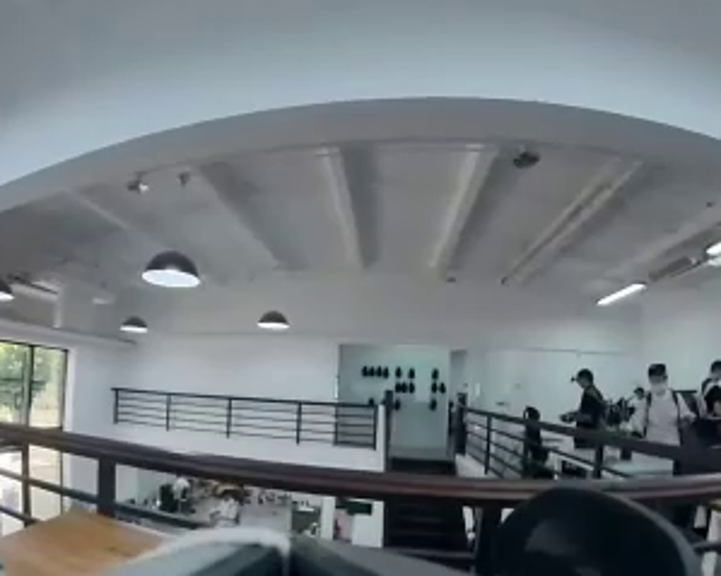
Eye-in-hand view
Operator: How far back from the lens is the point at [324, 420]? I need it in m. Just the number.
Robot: 6.66
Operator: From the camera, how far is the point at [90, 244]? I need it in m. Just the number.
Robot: 5.08
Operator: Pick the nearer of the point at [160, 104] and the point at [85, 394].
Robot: point at [160, 104]
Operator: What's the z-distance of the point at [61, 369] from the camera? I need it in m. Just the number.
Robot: 5.96
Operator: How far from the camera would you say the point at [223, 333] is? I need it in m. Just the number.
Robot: 7.09
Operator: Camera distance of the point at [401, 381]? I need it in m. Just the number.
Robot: 7.01
